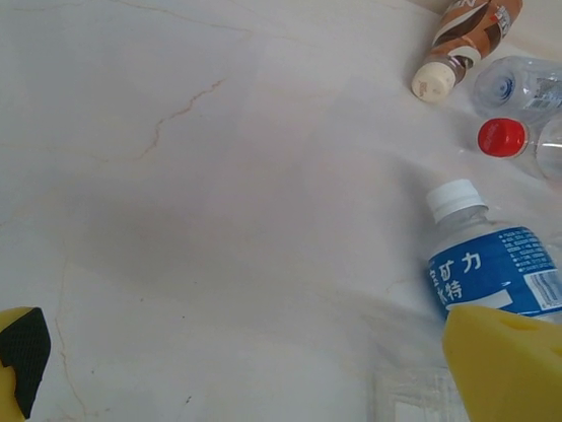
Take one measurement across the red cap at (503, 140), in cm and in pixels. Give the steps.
Real span ≈ 3.0 cm
Opposite edges: (503, 118), (503, 157)
Apparent span = 157 - 118 = 39 px
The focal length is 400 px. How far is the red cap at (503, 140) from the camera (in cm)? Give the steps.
Distance = focal length × real span / apparent span = 400 × 3.0 / 39 = 30.8 cm
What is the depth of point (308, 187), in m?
0.278
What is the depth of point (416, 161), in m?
0.315
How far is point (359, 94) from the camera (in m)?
0.339
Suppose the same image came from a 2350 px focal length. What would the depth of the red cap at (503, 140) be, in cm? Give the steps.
Distance = focal length × real span / apparent span = 2350 × 3.0 / 39 = 180.8 cm
